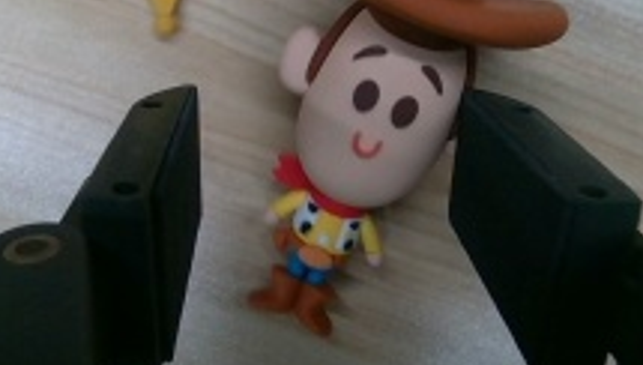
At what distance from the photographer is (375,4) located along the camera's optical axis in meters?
0.09

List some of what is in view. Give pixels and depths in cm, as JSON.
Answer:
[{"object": "cowboy keychain", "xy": [366, 118], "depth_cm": 10.4}]

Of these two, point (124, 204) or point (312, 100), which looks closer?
point (124, 204)

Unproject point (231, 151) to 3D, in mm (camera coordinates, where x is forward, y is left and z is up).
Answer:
(123, 17, 6)

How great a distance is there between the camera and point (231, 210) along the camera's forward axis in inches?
4.94

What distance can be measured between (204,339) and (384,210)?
43 mm

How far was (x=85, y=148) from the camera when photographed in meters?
0.12

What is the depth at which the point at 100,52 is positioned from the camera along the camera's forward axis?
11.9cm

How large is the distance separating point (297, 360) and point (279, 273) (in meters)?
0.02

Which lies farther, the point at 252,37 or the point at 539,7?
the point at 252,37

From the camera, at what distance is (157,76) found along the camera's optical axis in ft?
0.40

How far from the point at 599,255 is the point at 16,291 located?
5.9 centimetres

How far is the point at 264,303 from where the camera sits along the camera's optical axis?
12.5cm

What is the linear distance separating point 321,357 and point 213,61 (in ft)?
0.20

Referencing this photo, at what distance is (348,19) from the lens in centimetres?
11.0

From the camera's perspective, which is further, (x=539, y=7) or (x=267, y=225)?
(x=267, y=225)

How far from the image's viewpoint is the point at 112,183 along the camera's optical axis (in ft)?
0.24

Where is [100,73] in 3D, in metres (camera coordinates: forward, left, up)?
(0.120, 0.042, 0.021)
